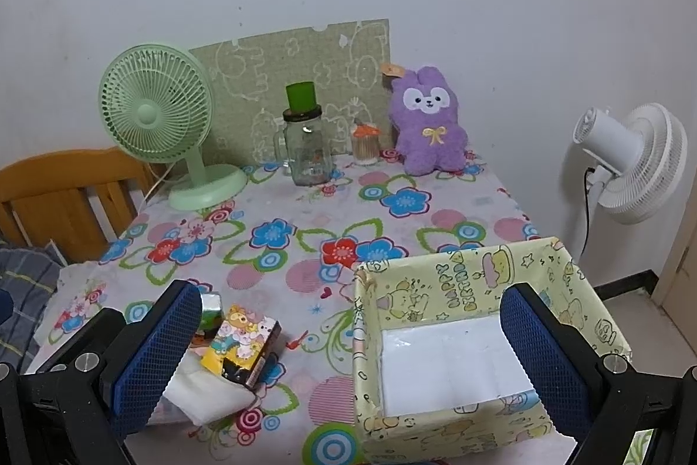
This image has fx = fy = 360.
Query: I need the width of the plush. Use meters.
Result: ~0.120m
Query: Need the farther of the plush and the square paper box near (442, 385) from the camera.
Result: The plush
